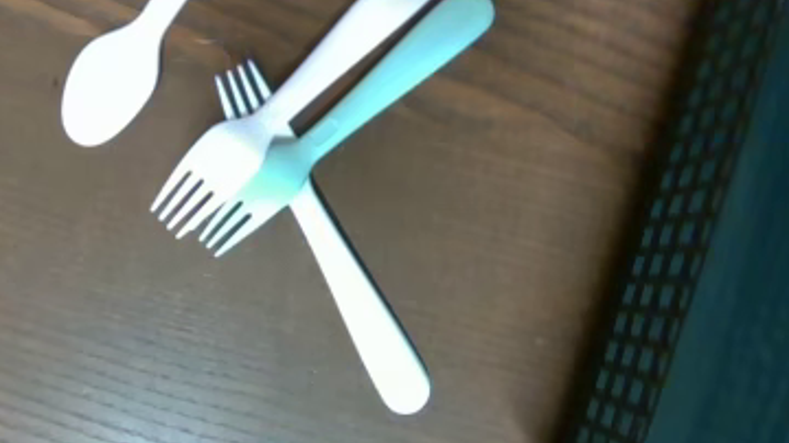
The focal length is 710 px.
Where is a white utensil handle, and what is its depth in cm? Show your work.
Position in the image: (384, 345)
Opposite edges: (304, 187), (416, 410)
Apparent size = √((416 - 304)² + (410 - 187)²) = 250 px
Physical size ≈ 10.7 cm
Depth = focal length × physical size / apparent size = 710 × 10.7 / 250 = 30.4 cm
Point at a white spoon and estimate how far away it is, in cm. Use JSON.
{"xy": [110, 82], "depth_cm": 29.5}
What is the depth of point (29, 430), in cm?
29.7
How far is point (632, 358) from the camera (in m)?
0.27
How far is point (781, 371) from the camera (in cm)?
30.9
